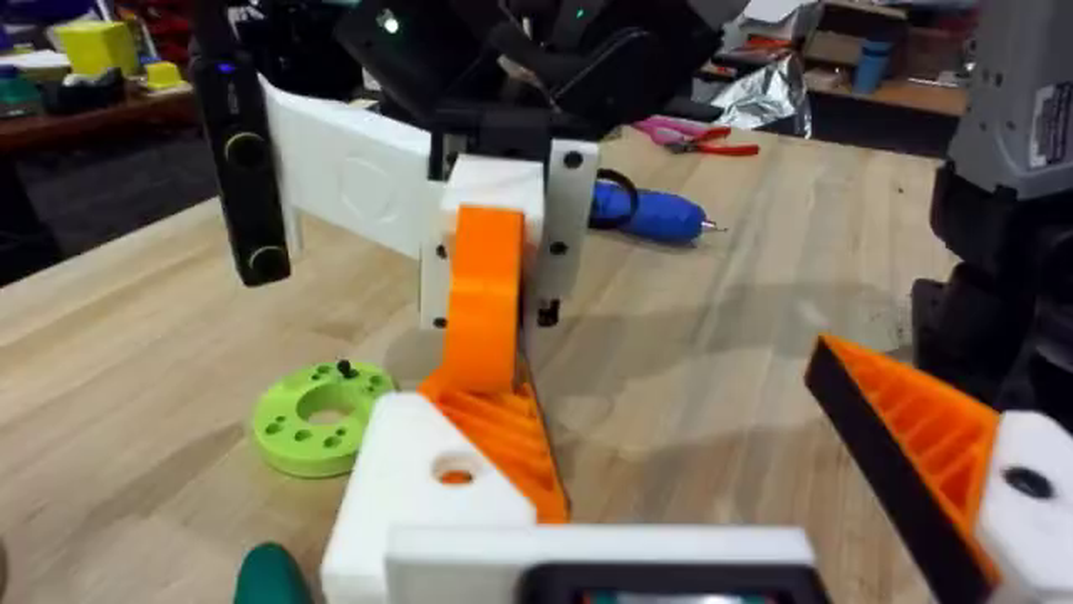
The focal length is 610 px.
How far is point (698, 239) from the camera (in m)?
0.619
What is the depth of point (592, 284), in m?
0.543
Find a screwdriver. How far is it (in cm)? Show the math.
Pixel: (668, 220)
Edges: (650, 241), (659, 191)
Size in pixels = sqrt((659 - 650)**2 + (241 - 191)**2) = 51 px
Actual size ~ 4.9 cm
Depth = focal length * actual size / size in pixels = 610 * 4.9 / 51 = 58.6 cm
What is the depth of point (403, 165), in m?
0.260
